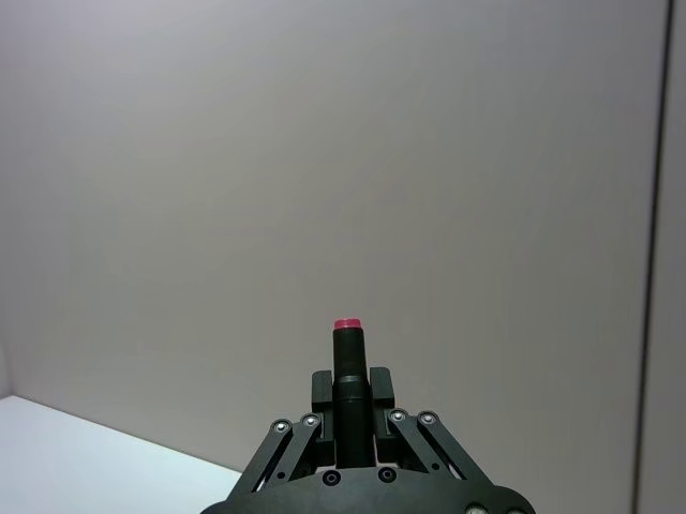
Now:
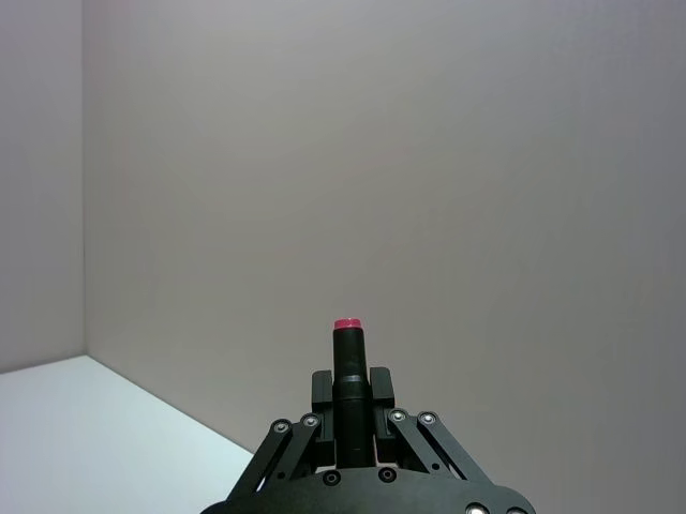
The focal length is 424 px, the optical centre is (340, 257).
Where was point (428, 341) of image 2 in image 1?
[317, 333]
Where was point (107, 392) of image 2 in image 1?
[39, 427]
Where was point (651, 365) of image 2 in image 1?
[470, 327]
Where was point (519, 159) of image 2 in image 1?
[361, 179]
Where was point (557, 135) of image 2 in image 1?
[385, 159]
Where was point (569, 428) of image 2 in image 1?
[426, 384]
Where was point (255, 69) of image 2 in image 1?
[139, 111]
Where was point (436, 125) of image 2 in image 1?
[297, 155]
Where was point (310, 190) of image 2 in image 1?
[203, 216]
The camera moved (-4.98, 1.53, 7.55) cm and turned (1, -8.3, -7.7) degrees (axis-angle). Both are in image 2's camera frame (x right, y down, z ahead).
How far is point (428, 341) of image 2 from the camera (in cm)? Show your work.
In image 1: (317, 333)
Lens distortion: small
Without the rotation = (317, 333) rotated by (-1, 8.3, 7.7) degrees = (368, 341)
Shift in x = 368 − 428 = -60 px
Pixels from centre = 368 − 340 = 28 px
Depth = (focal length × move right − pixels from centre × move ahead) ÷ shift = (424 × (-4.98) − 28 × 7.55) ÷ (-60) = (-2111.52 − 211.4) ÷ (-60) = -2322.92 ÷ (-60) = 38.7 cm
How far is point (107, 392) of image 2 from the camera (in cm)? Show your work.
In image 1: (39, 427)
Lens distortion: small
Without the rotation = (39, 427) rotated by (-1, 8.3, 7.7) degrees = (104, 386)
Shift in y = 386 − 392 = -6 px, too small to triangulate
Estimated depth ≈ 61.6 cm
